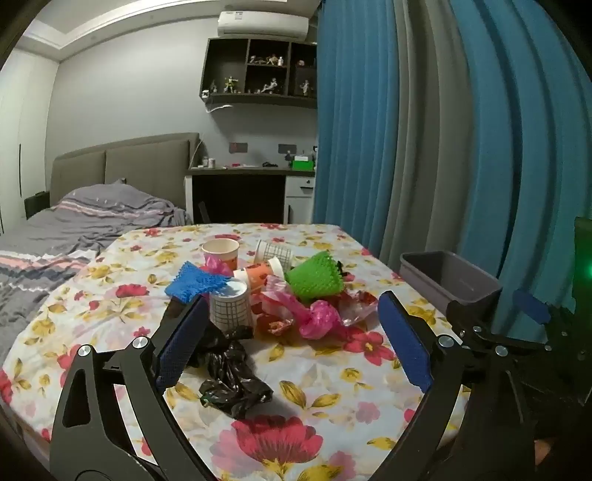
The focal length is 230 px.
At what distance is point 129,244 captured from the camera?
54.9cm

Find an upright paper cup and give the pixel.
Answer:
(220, 251)

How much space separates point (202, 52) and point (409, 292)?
7.974 ft

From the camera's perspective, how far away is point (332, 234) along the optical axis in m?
0.76

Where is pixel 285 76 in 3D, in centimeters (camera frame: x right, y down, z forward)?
(-7.1, -136.2, 157.2)

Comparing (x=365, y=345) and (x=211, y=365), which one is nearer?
(x=211, y=365)

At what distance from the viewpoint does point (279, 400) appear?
0.20 meters

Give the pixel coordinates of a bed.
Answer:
(74,222)

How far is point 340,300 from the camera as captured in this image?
332 mm

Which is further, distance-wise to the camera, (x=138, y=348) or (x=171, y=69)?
(x=171, y=69)

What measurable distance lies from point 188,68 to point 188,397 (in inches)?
93.65

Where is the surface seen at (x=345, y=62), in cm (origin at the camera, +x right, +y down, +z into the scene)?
(29.1, -99.2, 98.3)

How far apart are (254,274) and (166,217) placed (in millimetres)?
1235

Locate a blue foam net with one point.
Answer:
(195, 281)

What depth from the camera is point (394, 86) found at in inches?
24.23

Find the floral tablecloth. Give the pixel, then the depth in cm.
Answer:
(314, 369), 24.6 cm

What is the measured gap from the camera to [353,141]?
1.01 meters

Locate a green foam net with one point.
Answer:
[314, 277]

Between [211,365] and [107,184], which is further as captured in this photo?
[107,184]

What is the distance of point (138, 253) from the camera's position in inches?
19.82

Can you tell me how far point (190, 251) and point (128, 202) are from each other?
1.29 metres

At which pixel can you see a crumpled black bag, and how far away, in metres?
(231,373), 0.199 metres

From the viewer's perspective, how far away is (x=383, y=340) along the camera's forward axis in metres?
0.29
